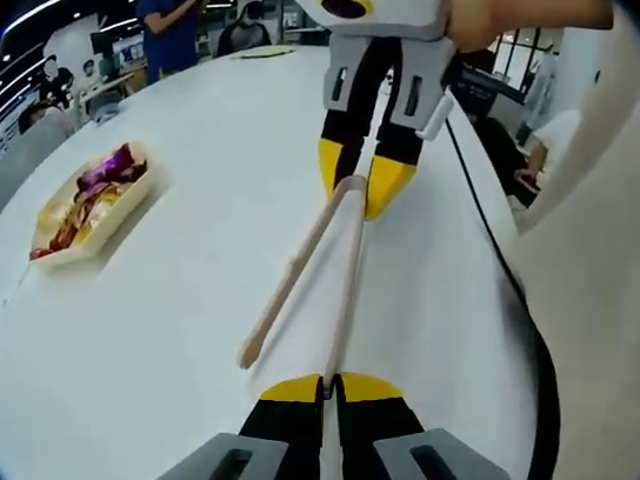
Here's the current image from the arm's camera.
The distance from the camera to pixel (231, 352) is one hundred thirty-five millimetres.
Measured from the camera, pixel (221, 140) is three hundred seven millimetres away.
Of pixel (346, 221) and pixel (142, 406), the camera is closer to pixel (142, 406).
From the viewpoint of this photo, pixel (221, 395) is one hundred sixteen millimetres away.
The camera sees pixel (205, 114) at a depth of three hundred eighty-two millimetres.
